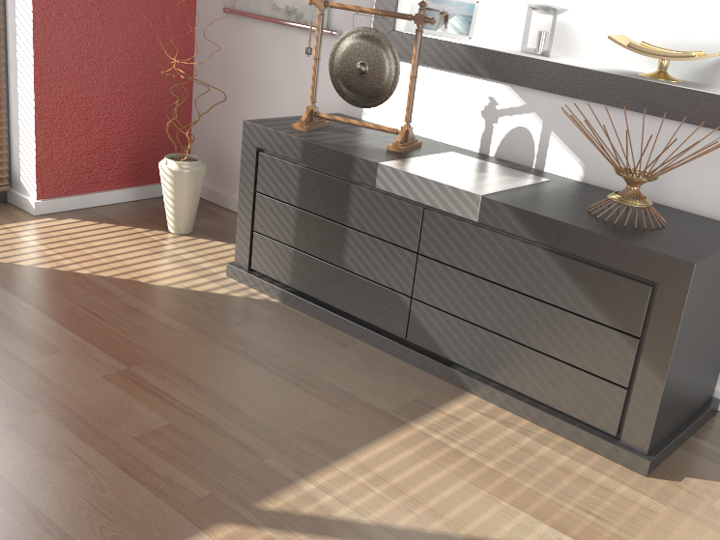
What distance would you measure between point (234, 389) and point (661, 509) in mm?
1211

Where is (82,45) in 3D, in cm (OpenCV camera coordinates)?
(-116, -94, 366)

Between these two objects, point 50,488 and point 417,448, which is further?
point 417,448

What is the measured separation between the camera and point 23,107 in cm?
365

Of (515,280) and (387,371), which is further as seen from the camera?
(387,371)

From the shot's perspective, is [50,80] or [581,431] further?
[50,80]

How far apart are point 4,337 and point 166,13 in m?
1.87

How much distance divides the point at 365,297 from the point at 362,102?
0.69 meters

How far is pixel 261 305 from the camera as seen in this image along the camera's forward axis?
3.09 m

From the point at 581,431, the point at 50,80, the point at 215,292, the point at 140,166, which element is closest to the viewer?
the point at 581,431

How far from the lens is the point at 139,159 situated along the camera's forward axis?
4056mm

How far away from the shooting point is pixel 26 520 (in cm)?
188

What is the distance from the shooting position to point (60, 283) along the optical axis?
308cm

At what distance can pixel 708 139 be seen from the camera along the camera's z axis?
2.56 m

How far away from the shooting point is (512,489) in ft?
7.10

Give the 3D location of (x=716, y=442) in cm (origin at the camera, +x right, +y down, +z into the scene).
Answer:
(106, 51, 249)

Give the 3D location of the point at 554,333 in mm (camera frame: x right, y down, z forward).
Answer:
(551, 181, 2408)

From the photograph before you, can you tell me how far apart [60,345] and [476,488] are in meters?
1.34

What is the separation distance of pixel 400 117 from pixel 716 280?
1473 millimetres

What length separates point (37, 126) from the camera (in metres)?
3.63

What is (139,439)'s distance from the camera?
2.21 metres

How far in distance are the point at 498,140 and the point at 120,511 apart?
1826mm

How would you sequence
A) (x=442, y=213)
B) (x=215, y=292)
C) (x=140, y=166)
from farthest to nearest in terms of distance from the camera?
(x=140, y=166) → (x=215, y=292) → (x=442, y=213)
